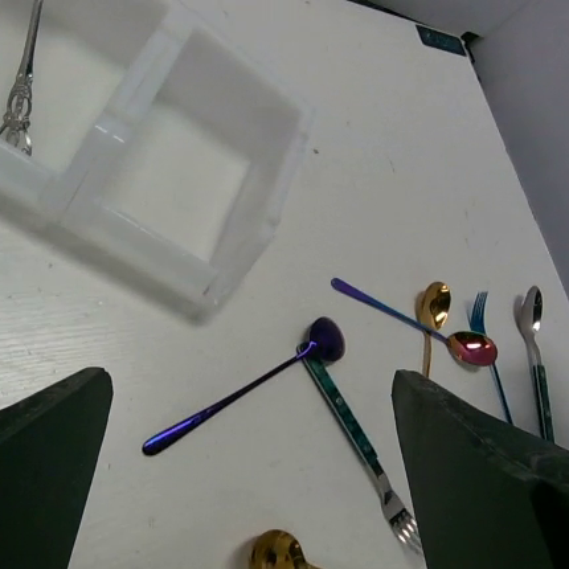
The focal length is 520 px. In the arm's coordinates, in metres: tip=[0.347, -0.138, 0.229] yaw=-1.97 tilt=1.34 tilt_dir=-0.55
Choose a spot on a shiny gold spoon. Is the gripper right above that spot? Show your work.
Shiny gold spoon: pixel (279, 568)
Where the gripper would land: (68, 468)
Offset right in the image ≈ 0.140 m
Offset up in the image ≈ -0.056 m
Image right, in the arm's axes = (cos(yaw), sin(yaw)) = (cos(-1.97), sin(-1.97)) = (-0.389, -0.921)
Image up, in the arm's axes = (-sin(yaw), cos(yaw)) = (0.921, -0.389)
Move = offset right * image right + offset up * image up = 0.140 * (-0.389, -0.921) + (-0.056) * (0.921, -0.389) = (-0.106, -0.107) m
New position = tip + move = (0.347, -0.138) + (-0.106, -0.107) = (0.241, -0.245) m
Distance to move = sqrt((-0.106)^2 + (-0.107)^2) = 0.151 m
Lined up (within 0.02 m)? 0.151 >= 0.02, so no
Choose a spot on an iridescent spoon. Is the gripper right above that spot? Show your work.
Iridescent spoon: pixel (326, 343)
Where the gripper would land: (68, 468)
Offset right in the image ≈ 0.189 m
Offset up in the image ≈ 0.117 m
Image right, in the arm's axes = (cos(yaw), sin(yaw)) = (cos(-1.97), sin(-1.97)) = (-0.389, -0.921)
Image up, in the arm's axes = (-sin(yaw), cos(yaw)) = (0.921, -0.389)
Move = offset right * image right + offset up * image up = 0.189 * (-0.389, -0.921) + 0.117 * (0.921, -0.389) = (0.034, -0.220) m
New position = tip + move = (0.347, -0.138) + (0.034, -0.220) = (0.381, -0.358) m
Distance to move = sqrt(0.034^2 + (-0.220)^2) = 0.223 m
Lined up (within 0.02 m)? 0.223 >= 0.02, so no
